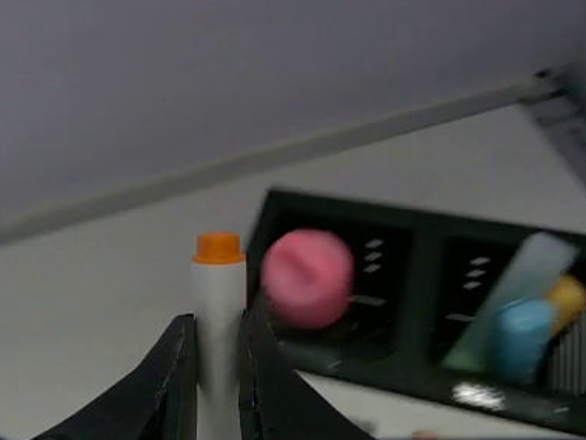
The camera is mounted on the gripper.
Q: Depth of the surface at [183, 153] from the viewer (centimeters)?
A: 55.2
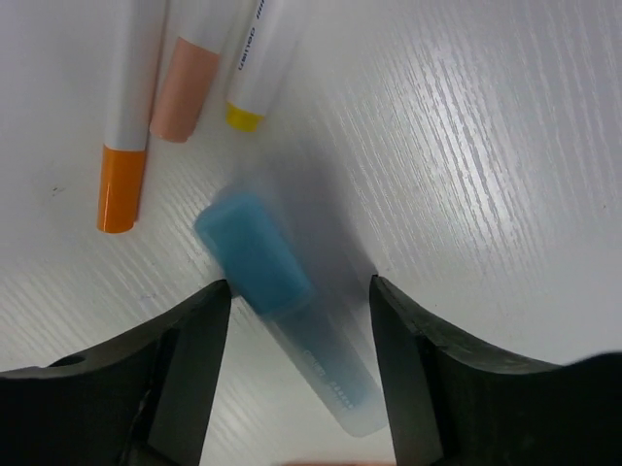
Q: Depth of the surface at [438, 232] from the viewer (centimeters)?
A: 14.2
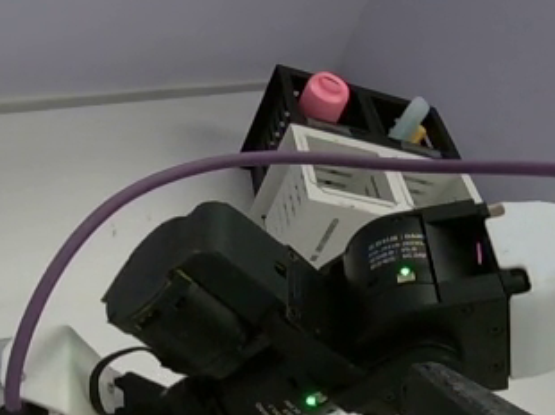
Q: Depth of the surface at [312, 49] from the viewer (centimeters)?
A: 105.1
